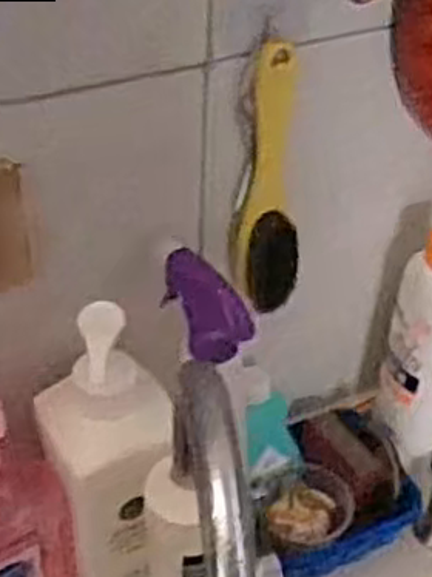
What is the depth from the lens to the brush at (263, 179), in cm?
66.2
